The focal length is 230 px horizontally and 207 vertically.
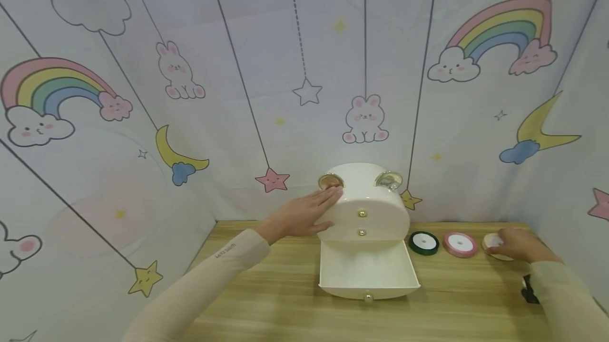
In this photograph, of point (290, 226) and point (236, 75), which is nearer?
point (290, 226)

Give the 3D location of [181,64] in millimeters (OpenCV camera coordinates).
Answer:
(-288, -270, 529)

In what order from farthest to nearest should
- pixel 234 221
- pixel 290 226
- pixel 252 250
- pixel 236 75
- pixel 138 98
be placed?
1. pixel 234 221
2. pixel 138 98
3. pixel 236 75
4. pixel 290 226
5. pixel 252 250

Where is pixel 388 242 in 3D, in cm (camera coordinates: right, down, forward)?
(20.0, 20.1, 58.6)

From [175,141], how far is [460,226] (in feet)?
2.905

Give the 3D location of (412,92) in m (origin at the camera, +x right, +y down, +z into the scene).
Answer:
(0.232, -0.193, 0.519)

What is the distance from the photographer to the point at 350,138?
61.8 centimetres

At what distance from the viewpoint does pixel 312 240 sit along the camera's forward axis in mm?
679

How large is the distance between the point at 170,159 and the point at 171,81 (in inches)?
9.25

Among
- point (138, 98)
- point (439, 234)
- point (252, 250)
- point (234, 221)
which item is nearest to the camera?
point (252, 250)

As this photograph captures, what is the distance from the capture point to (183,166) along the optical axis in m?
0.711

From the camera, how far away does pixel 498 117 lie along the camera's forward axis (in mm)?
536

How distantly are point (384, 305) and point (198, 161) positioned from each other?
0.656 m

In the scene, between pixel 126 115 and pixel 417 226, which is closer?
pixel 126 115

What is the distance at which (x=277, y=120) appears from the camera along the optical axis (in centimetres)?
59.3

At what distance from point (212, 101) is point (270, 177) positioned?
0.273m

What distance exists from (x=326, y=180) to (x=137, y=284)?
0.513 m

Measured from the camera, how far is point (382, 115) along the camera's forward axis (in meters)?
0.573

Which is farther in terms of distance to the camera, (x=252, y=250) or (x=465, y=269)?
(x=465, y=269)

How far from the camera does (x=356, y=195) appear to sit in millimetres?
633

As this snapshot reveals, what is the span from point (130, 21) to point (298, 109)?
1.336 ft

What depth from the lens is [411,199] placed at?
27.47 inches

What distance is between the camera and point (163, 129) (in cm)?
64.8
